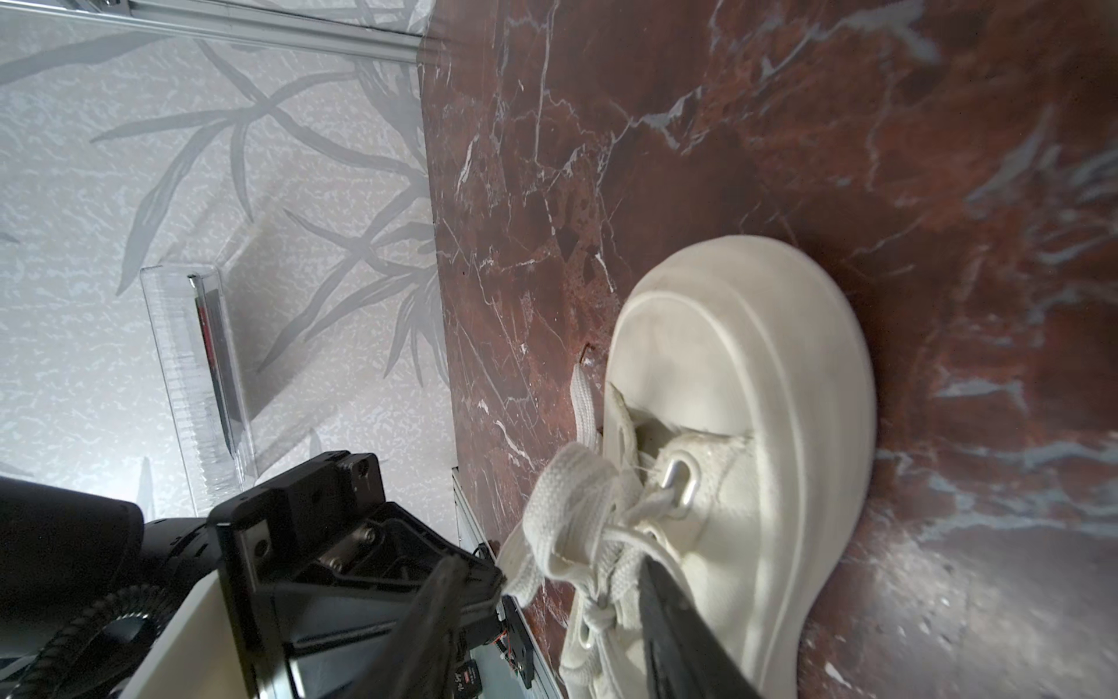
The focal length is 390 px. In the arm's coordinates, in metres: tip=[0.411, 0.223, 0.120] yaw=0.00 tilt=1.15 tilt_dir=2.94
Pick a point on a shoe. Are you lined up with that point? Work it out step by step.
Shoe: at (724, 484)
Going straight down, the gripper lands at: (723, 503)
Error right in the image ≈ -0.001 m
Error up in the image ≈ 0.005 m
Image right, in the arm's axes = (cos(yaw), sin(yaw)) = (cos(0.00), sin(0.00)) = (1.000, 0.000)
Image up, in the arm's axes = (-sin(yaw), cos(yaw)) = (0.000, 1.000)
Move = error right * image right + error up * image up = -0.001 * (1.000, 0.000) + 0.005 * (0.000, 1.000) = (-0.001, 0.005) m
Goal = tip + move = (0.411, 0.223) + (-0.001, 0.005) = (0.410, 0.228) m
Length of the move = sqrt((-0.001)^2 + 0.005^2) = 0.005 m
Lined up (within 0.02 m)? 0.005 < 0.02, so yes
